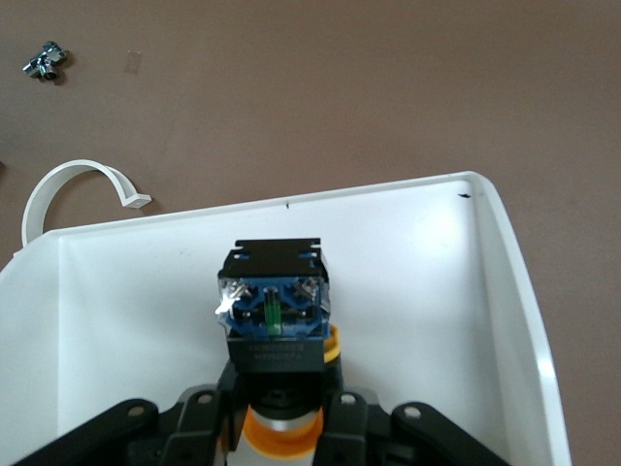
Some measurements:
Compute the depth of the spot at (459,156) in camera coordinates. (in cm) 39.0
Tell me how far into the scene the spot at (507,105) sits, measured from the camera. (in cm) 38.5
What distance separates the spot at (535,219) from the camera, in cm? 36.8
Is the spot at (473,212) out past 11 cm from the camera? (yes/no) Yes.
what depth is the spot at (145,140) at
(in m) 0.478
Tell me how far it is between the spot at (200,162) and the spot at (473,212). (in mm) 356
